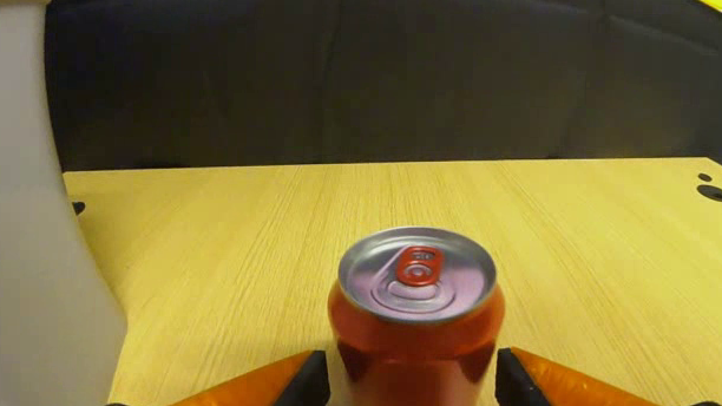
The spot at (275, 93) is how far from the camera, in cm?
41.6
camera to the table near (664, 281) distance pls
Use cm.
24.8
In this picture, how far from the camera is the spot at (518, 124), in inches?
17.5
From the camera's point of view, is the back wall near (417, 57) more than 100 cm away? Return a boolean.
False
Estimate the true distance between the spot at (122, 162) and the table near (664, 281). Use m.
0.671
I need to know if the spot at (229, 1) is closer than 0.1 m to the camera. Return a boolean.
False
